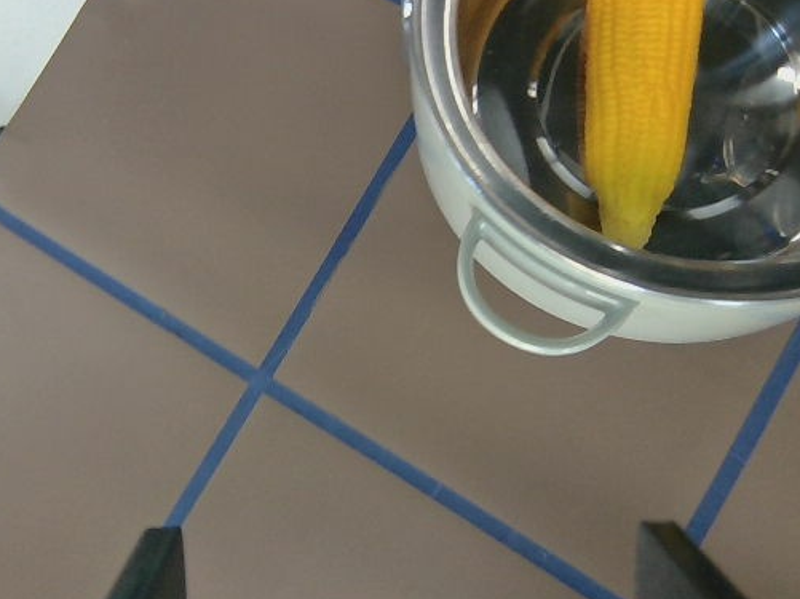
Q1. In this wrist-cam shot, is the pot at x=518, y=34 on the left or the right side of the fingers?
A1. right

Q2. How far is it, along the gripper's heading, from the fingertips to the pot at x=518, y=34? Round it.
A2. roughly 24 cm

